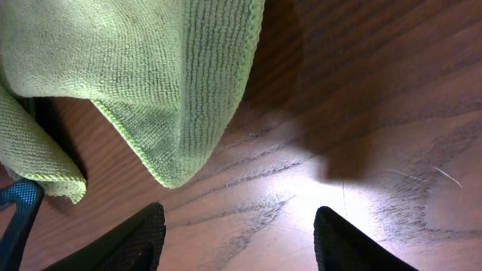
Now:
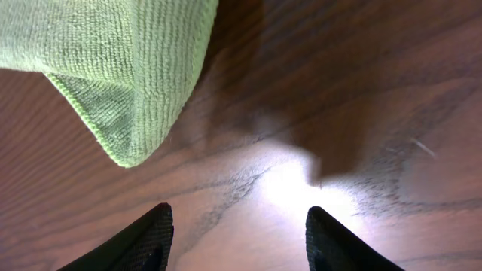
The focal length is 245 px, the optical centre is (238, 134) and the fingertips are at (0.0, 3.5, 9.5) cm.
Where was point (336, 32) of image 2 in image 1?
[355, 71]
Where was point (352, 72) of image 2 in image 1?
[372, 106]
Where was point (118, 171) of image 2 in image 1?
[152, 198]
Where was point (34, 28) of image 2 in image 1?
[92, 61]
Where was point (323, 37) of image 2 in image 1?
[343, 75]
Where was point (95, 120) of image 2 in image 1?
[140, 143]
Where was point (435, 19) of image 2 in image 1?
[450, 57]
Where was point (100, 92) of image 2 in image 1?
[144, 117]
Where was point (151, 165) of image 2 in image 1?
[183, 192]
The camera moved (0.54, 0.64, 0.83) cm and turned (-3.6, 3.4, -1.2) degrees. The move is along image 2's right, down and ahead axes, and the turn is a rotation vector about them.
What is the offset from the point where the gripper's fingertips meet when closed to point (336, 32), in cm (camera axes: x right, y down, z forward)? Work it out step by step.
In image 1: (355, 71)
Lens distortion: small
Without the rotation = (355, 71) rotated by (3.6, -3.4, 1.2) degrees = (341, 59)
Parallax in y = 59 - 32 = 27 px
Pixels from centre = 59 - 134 = -75 px
Depth = (focal length * move down - pixels from centre * move ahead) / parallax = (245 * 0.64 - (-75) * 0.83) / 27 = (156.8 - (-62.25)) / 27 = 219.05 / 27 = 8.1 cm
Right of the camera = (x - centre x) * depth / focal length = (336 - 238) * 8.1 / 245 = 3.2 cm
Down from the camera = (y - centre y) * depth / focal length = (32 - 134) * 8.1 / 245 = -3.4 cm
From the fingertips = (right, down, depth) - fingertips = (3.2, -3.4, 8.1) - (0.0, 3.5, 9.5) = (3.2, -6.9, -1.4) cm
Between the fingers? no
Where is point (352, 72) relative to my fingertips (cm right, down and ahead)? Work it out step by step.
In image 1: (372, 106)
Lens distortion: small
Without the rotation = (372, 106) rotated by (3.6, -3.4, 1.2) degrees = (355, 94)
Parallax in y = 94 - 72 = 22 px
Pixels from centre = 94 - 134 = -40 px
Depth = (focal length * move down - pixels from centre * move ahead) / parallax = (245 * 0.64 - (-40) * 0.83) / 22 = (156.8 - (-33.2)) / 22 = 190 / 22 = 8.6 cm
Right of the camera = (x - centre x) * depth / focal length = (352 - 238) * 8.6 / 245 = 4.0 cm
Down from the camera = (y - centre y) * depth / focal length = (72 - 134) * 8.6 / 245 = -2.2 cm
From the fingertips = (right, down, depth) - fingertips = (4.0, -2.2, 8.6) - (0.0, 3.5, 9.5) = (4.0, -5.7, -0.9) cm
Between the fingers? no
